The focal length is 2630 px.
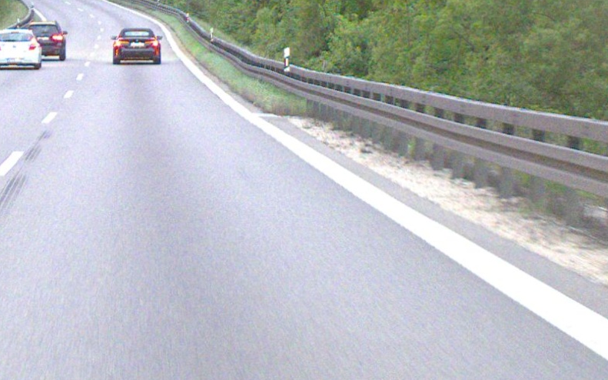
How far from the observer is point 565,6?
215ft

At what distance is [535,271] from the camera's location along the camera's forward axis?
1809 cm

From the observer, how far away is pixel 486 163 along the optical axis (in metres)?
31.3

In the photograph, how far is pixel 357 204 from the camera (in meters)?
25.0

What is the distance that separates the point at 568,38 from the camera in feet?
205

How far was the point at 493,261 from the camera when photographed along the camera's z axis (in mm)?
18943

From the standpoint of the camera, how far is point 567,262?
1896cm

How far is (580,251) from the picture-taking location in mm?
19873
